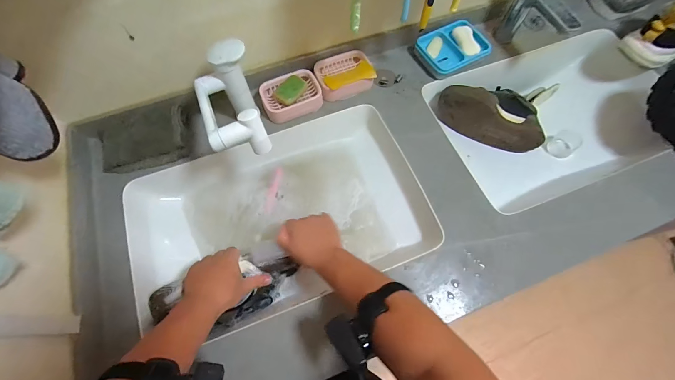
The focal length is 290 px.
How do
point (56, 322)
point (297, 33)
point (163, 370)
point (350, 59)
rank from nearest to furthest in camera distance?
point (163, 370)
point (56, 322)
point (297, 33)
point (350, 59)

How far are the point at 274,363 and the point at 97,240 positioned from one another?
0.380 m

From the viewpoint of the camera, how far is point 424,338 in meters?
0.303

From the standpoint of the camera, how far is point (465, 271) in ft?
1.723

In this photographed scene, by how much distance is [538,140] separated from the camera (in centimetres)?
72.3

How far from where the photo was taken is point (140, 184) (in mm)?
560

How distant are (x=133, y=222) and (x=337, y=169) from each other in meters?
0.416

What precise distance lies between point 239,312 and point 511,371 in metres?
1.341

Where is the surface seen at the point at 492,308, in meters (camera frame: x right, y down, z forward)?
(0.728, 0.559, 1.375)

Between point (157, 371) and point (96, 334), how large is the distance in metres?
0.212

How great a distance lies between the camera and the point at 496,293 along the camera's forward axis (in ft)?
1.681

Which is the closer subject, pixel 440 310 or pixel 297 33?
pixel 440 310

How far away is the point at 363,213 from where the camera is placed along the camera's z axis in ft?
2.096

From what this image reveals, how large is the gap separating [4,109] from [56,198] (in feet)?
0.683

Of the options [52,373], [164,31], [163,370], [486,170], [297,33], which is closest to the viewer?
[163,370]

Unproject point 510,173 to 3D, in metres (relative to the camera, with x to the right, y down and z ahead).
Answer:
(0.471, -0.046, 0.794)

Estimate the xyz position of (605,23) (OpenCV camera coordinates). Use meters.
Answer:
(0.708, -0.440, 0.771)

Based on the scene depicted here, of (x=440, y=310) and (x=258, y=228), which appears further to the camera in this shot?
(x=258, y=228)

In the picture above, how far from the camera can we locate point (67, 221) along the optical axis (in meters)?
0.483

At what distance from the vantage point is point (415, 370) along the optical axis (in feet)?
0.971

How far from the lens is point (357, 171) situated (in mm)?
670

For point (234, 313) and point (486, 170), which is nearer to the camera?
point (234, 313)

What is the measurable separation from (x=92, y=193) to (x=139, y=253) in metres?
0.144
